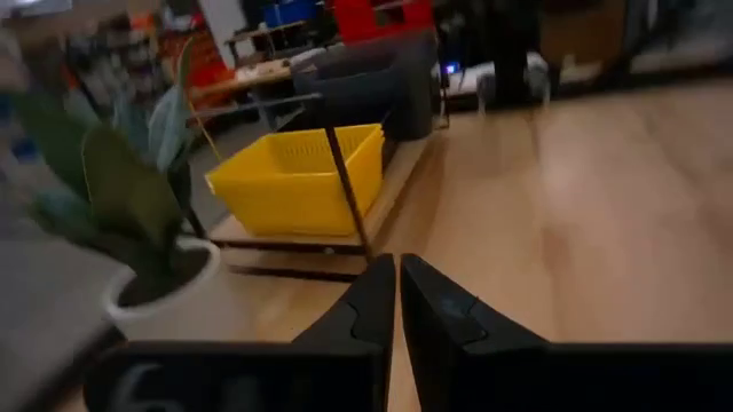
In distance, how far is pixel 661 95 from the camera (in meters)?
0.583

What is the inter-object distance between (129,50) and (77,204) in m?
3.634

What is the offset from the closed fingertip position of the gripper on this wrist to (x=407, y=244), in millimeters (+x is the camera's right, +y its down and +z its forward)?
(30, 18, 284)

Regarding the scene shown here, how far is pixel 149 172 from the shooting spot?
0.231 metres

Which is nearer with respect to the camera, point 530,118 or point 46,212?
point 46,212

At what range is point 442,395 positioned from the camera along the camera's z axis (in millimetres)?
72

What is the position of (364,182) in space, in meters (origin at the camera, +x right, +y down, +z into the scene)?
(-0.004, -0.026, 0.356)

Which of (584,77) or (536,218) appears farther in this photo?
(584,77)

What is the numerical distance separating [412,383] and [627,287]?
0.590 ft

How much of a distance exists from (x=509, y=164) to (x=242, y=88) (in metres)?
2.323

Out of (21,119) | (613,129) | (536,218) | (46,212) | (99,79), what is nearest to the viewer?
(21,119)

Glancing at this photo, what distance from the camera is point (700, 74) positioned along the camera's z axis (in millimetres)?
600

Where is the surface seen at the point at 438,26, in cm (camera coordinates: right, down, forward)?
(9.9, -26.3, 53.2)

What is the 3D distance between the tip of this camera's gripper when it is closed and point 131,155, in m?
0.180

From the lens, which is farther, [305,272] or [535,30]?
[535,30]

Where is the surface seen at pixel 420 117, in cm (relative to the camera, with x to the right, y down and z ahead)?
(7.1, -12.6, 50.7)

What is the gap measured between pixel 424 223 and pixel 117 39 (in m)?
3.663

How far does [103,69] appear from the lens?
302.0 centimetres

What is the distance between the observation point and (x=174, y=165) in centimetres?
27.2

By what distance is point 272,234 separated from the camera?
38.3 cm

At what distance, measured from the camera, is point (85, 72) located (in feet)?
9.685

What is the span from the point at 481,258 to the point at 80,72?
146.15 inches

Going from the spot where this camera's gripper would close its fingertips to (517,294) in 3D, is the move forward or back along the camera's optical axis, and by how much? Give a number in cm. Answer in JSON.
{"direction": "forward", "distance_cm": 19.1}

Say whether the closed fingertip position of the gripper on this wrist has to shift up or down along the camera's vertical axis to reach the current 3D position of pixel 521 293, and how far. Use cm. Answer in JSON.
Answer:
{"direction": "down", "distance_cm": 4.9}

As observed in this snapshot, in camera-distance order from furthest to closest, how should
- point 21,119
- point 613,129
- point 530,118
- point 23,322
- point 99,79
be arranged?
point 99,79 → point 23,322 → point 530,118 → point 613,129 → point 21,119

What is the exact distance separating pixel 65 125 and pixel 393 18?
2.300m

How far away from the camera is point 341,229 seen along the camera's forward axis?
34.3cm
